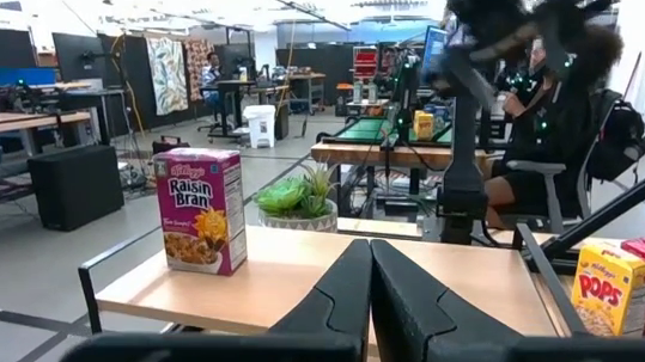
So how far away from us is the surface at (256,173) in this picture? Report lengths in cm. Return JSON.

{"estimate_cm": 397.7}

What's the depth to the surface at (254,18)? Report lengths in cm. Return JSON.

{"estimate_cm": 489.6}

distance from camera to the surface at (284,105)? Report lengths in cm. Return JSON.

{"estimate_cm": 497.5}

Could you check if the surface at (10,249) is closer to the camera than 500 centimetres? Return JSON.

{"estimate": true}

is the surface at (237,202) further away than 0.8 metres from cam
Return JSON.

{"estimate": false}

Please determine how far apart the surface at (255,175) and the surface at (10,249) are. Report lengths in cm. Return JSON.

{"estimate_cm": 198.6}

